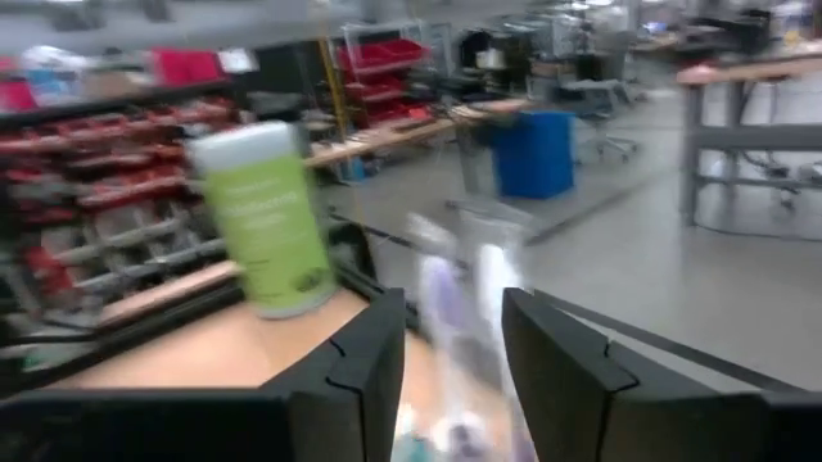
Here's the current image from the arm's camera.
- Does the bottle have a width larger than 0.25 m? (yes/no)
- no
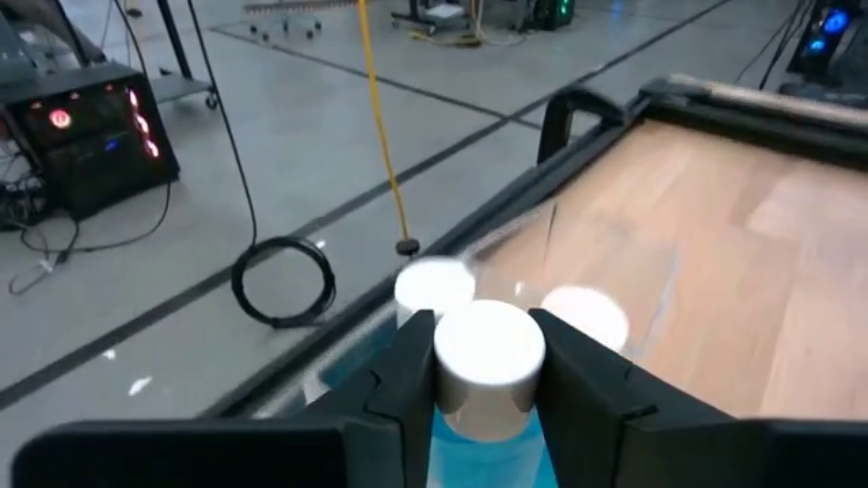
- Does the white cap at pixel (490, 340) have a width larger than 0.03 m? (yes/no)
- no
